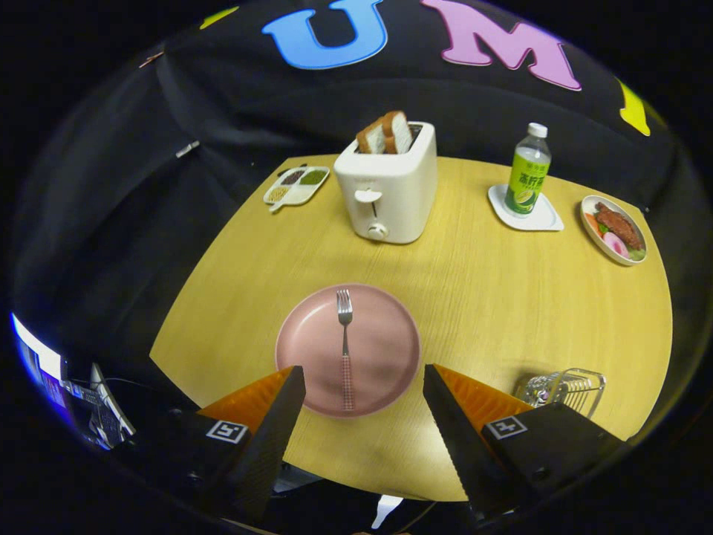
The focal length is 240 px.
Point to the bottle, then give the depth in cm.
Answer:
[529,171], 28.9 cm

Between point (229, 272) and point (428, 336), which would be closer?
point (428, 336)

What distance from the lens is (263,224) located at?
0.550 m

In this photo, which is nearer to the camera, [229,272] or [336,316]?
[336,316]

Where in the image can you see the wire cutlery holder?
(564, 388)

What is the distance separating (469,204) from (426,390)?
425 mm

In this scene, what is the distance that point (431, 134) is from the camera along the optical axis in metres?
0.344

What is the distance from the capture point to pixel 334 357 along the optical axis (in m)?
0.307

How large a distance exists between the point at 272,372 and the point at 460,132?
738mm

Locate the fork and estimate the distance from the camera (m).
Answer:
(345,338), 0.320 m

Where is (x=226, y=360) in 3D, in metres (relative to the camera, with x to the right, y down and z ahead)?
(-0.225, 0.179, 0.345)

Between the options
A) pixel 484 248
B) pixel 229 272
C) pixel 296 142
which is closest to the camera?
pixel 484 248

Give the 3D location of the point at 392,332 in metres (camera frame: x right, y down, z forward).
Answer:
(0.047, 0.098, 0.309)

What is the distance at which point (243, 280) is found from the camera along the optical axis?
44.6 cm

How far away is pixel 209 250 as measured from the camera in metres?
0.547

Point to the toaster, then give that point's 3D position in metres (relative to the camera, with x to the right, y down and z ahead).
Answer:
(389, 185), at (0.042, -0.124, 0.301)

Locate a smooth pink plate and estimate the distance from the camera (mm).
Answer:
[386,334], 309 mm

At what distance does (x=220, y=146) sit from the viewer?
744 millimetres

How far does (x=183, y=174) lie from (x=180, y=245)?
1.082 ft

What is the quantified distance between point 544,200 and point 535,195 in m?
0.103

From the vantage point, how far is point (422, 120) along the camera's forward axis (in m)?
0.515

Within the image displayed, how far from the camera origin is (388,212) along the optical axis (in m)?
0.347

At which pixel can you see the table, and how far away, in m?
(516, 297), 0.301 m
